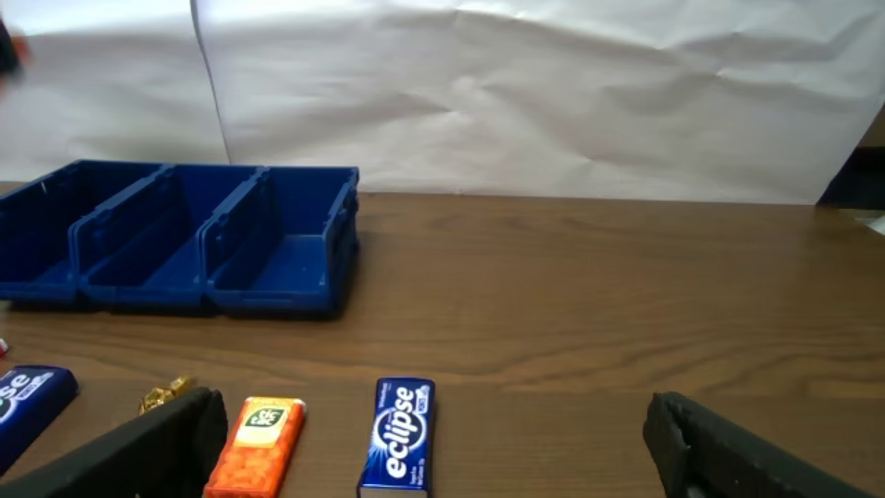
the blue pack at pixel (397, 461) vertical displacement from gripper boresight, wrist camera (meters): down by 0.14
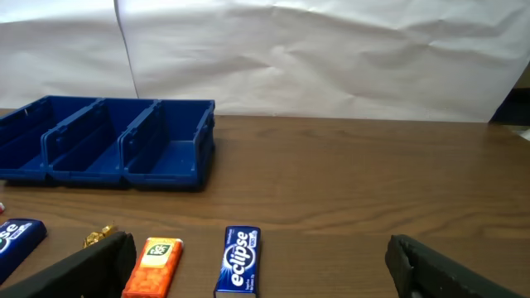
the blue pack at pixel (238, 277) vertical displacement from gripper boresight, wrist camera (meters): down by 0.14
